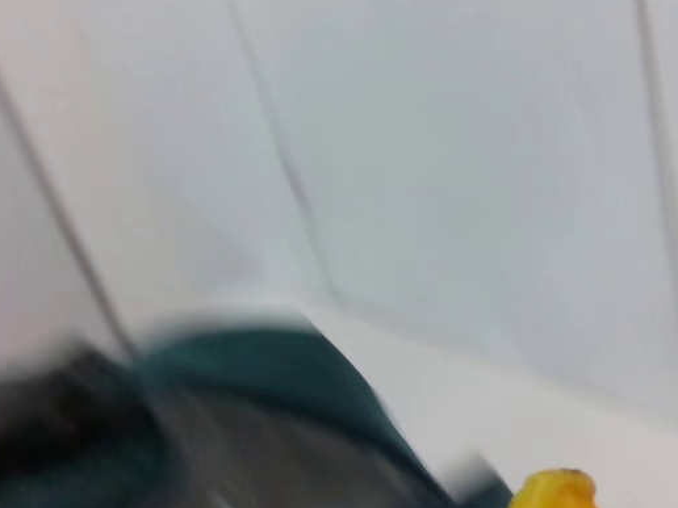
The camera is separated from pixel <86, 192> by 121.0 cm.
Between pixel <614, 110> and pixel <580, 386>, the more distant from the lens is pixel <580, 386>.
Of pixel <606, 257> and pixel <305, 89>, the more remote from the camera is pixel <305, 89>.
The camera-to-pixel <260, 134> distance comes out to 74.2 cm.
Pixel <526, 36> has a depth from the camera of 46.6 cm.
